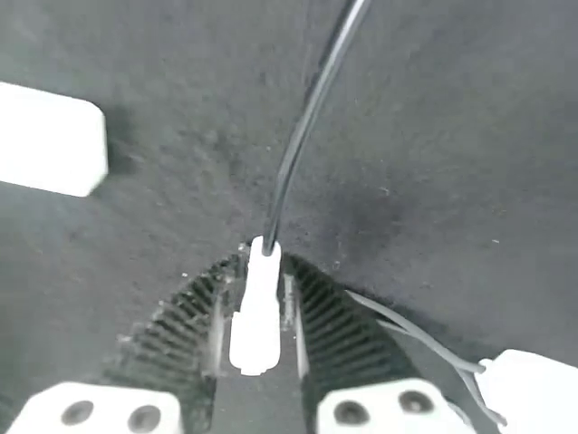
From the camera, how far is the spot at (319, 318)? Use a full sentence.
Along the camera's viewing axis, the spot at (319, 318) is 10.4 cm out.
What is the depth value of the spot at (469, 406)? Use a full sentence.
The estimated depth of the spot at (469, 406) from the camera is 23.8 cm.
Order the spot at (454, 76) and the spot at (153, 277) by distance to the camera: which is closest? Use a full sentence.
Checking the spot at (454, 76) against the spot at (153, 277), the one with less depth is the spot at (454, 76).
